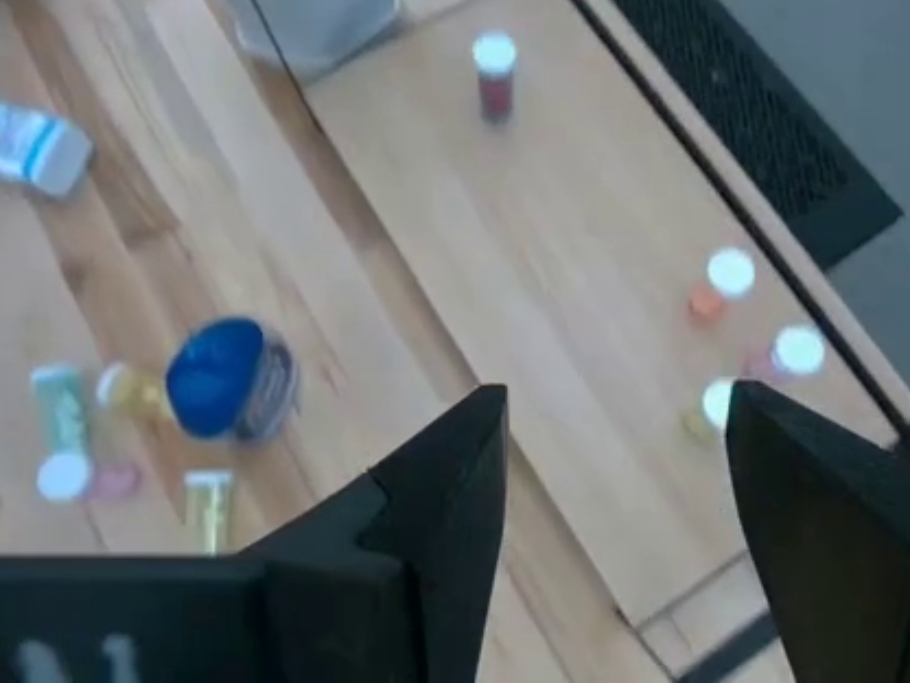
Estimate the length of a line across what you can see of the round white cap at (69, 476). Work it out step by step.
True size ≈ 2.9 cm
Opposite edges: (38, 476), (92, 476)
Size in pixels = 92 - 38 = 54 px
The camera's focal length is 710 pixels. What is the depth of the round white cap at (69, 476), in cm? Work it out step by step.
Distance from the camera = focal length × true size / size in pixels = 710 × 2.9 / 54 = 38.1 cm
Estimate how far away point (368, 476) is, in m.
0.07
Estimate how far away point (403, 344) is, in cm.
47.8
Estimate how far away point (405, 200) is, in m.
0.46
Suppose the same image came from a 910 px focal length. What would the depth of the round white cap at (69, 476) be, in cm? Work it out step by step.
Distance from the camera = focal length × true size / size in pixels = 910 × 2.9 / 54 = 48.9 cm
